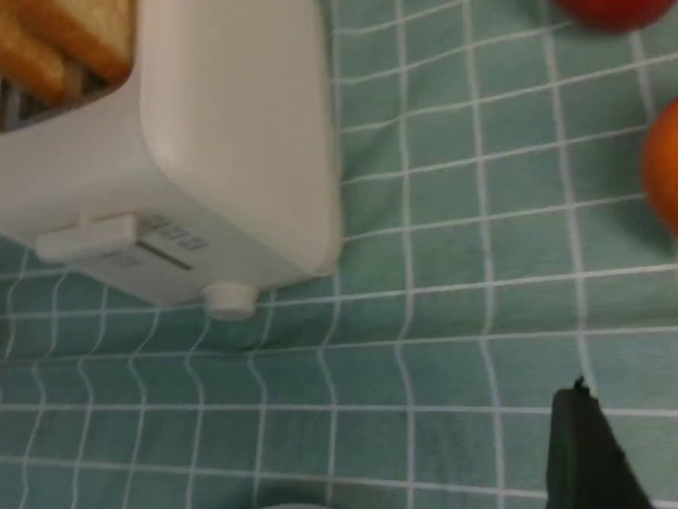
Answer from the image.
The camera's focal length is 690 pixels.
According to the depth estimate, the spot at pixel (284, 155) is 0.360 m from the camera.
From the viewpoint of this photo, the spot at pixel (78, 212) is 0.330 m away.
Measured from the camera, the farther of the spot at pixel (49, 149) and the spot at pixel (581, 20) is the spot at pixel (581, 20).
